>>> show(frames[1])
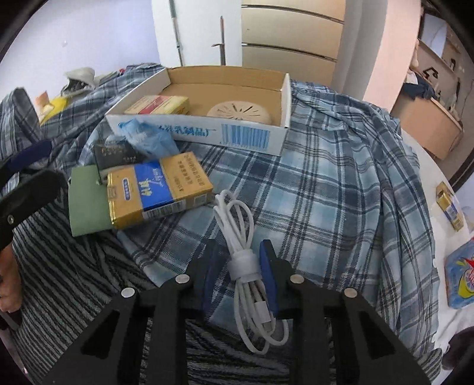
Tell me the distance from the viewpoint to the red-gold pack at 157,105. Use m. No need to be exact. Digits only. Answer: 0.22
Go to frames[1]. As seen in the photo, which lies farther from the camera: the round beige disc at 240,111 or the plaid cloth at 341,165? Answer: round beige disc
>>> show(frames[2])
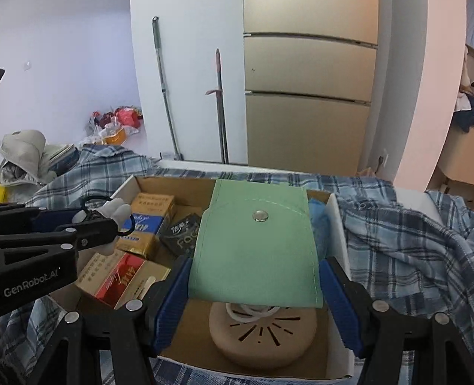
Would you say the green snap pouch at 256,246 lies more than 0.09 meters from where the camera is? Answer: Yes.
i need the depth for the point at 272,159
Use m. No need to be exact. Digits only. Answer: 1.05
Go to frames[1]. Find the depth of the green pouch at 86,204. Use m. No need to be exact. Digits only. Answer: 0.12
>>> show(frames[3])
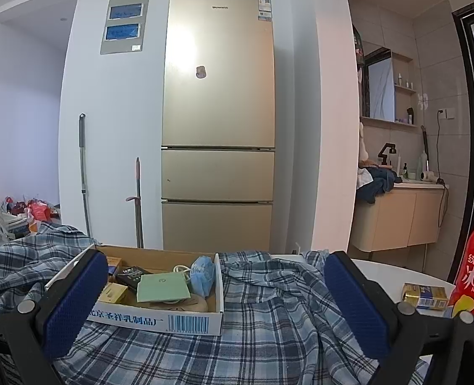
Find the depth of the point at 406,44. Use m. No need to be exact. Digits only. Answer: 1.61
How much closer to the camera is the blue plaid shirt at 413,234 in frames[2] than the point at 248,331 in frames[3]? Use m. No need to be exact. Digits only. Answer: 0.11
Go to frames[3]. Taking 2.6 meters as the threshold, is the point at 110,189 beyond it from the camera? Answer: No.
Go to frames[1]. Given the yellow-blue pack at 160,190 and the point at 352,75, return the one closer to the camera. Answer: yellow-blue pack at 160,190
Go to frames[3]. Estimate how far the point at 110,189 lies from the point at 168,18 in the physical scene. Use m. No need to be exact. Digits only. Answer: 1.20
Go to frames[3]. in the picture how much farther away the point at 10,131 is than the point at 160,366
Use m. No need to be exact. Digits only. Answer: 1.88
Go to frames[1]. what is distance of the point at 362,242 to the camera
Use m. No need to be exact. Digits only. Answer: 0.12
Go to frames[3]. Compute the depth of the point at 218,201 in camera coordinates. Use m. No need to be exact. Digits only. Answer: 1.20
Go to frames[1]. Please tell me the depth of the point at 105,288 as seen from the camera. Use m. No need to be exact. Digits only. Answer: 0.09
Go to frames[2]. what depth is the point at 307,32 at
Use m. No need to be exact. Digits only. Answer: 0.68
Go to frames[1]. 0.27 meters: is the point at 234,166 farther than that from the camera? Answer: No.
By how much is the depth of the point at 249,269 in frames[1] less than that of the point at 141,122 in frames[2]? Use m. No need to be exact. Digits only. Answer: 2.82
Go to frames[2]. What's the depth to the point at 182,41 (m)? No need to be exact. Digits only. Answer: 1.25
